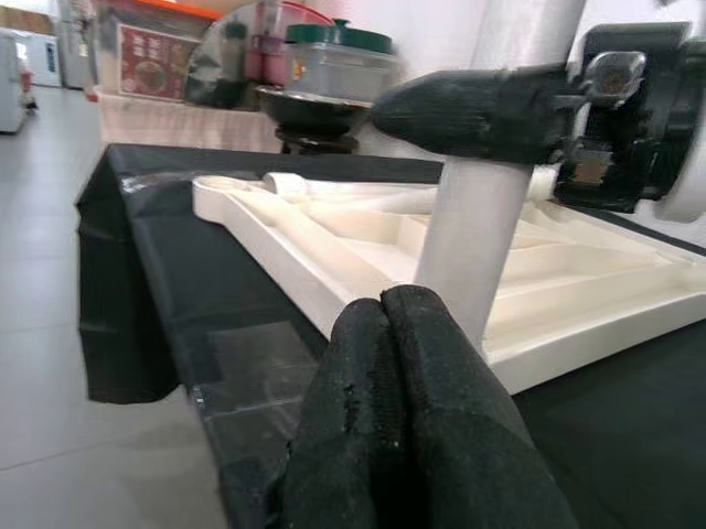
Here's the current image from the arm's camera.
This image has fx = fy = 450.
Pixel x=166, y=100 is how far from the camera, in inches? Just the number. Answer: 45.2
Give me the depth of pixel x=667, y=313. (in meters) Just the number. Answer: 0.354
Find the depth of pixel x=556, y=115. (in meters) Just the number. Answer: 0.146
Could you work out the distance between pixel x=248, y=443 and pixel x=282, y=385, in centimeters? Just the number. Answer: 4.2
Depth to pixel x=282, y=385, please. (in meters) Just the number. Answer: 0.233
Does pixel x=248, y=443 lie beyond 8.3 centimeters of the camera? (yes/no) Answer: yes
